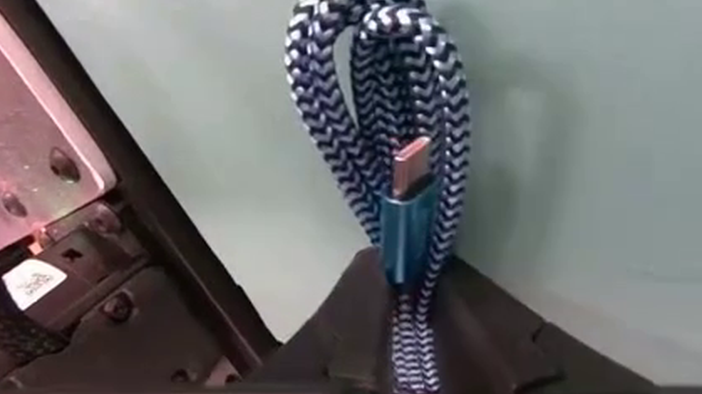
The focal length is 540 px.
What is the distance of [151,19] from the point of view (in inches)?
4.39

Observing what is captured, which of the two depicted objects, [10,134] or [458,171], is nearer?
[458,171]

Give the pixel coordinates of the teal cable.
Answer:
(394, 191)

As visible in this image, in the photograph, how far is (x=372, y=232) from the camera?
0.318 feet

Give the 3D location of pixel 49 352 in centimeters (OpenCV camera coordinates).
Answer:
(-6.3, 3.3, 11.6)

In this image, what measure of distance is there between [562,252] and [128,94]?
0.103 m

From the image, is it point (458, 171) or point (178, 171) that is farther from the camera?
point (178, 171)

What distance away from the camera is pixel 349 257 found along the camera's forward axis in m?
0.125

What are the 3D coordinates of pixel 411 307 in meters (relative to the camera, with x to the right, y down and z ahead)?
(0.011, 0.020, 0.098)

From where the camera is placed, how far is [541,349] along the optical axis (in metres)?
0.066

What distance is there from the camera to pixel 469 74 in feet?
0.284

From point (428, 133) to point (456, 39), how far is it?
1.5 centimetres

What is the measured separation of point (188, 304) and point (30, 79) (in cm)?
6.8

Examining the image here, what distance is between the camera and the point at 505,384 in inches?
2.39

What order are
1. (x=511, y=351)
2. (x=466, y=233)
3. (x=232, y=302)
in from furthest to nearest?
(x=232, y=302) > (x=466, y=233) > (x=511, y=351)

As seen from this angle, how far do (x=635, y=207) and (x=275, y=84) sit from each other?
68 mm

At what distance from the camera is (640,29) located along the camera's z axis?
0.235 feet

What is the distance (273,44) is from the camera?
0.330ft
